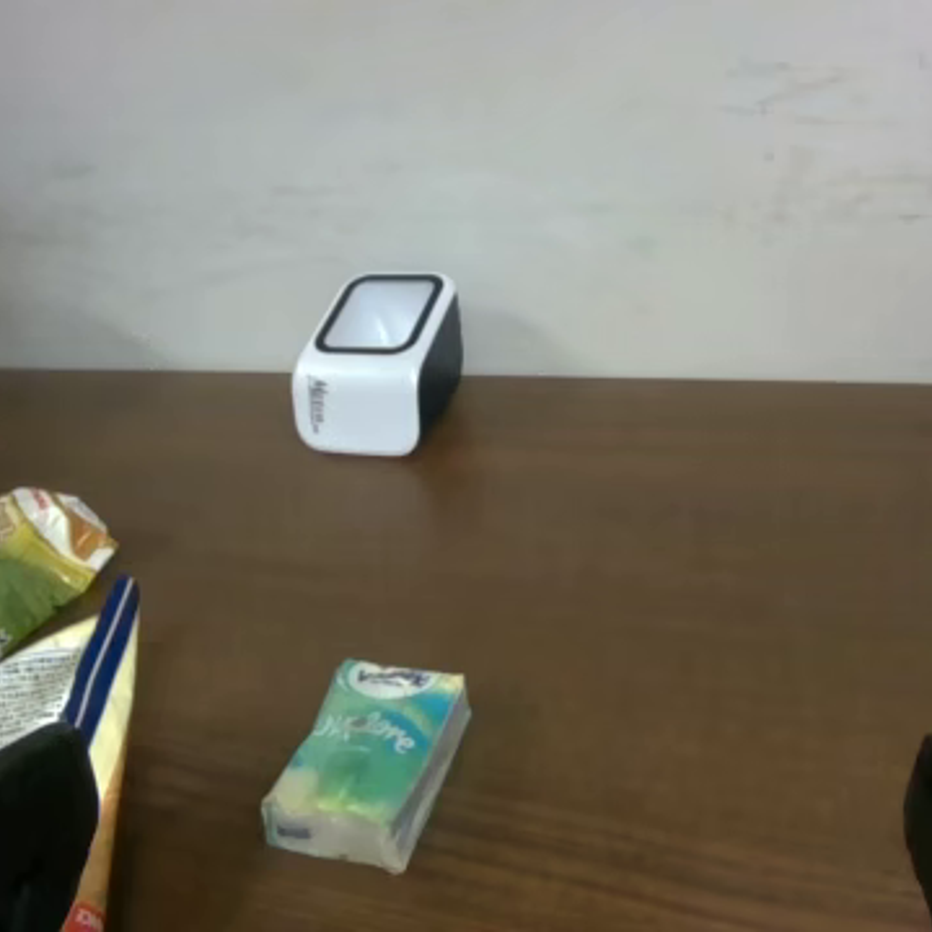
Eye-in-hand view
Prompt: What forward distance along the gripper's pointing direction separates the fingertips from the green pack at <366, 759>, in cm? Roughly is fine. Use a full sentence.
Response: For the fingertips to be even with the green pack at <366, 759>, the arm must advance 15 cm.

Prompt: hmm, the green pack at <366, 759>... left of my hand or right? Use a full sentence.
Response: Measured against the claw, the green pack at <366, 759> lies left.

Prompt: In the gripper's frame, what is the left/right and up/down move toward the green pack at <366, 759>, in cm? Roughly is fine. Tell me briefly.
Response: You'd move 5 cm left and 14 cm down.

